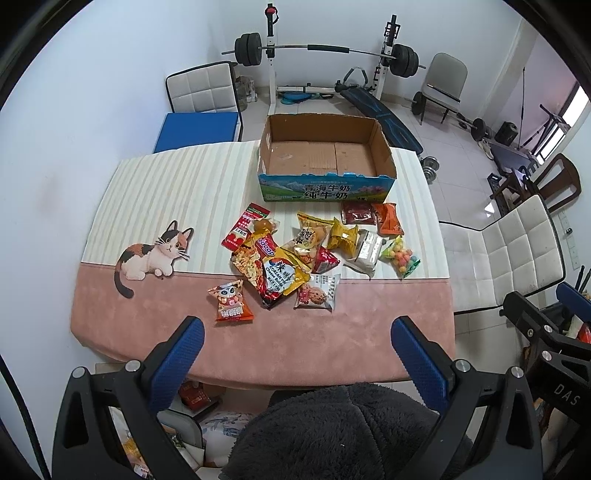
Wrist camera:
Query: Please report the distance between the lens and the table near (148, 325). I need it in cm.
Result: Depth: 44.9 cm.
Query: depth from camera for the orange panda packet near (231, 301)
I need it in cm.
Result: Its depth is about 44.0 cm.
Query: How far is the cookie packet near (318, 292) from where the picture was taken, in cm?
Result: Around 46.2 cm.
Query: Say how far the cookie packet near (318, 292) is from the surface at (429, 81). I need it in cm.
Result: Straight line: 223.4 cm.
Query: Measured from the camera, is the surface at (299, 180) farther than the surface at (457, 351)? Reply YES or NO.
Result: NO
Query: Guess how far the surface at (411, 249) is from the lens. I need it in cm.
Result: 52.4 cm from the camera.
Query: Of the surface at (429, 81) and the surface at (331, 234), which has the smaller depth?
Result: The surface at (331, 234) is nearer.
